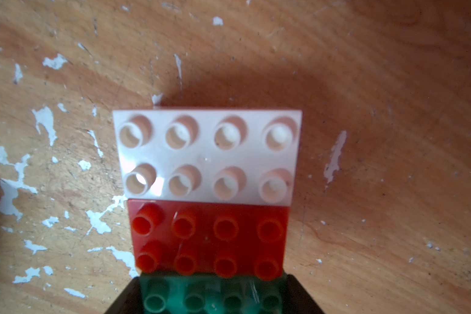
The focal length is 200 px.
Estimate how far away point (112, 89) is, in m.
0.107
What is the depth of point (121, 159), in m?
0.077
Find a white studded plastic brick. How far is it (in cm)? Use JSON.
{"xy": [194, 155], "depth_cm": 7.5}
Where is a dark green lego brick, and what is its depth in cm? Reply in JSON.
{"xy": [199, 305], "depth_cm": 8.6}
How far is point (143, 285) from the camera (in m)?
0.087
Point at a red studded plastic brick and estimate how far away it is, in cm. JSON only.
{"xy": [235, 247], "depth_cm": 8.3}
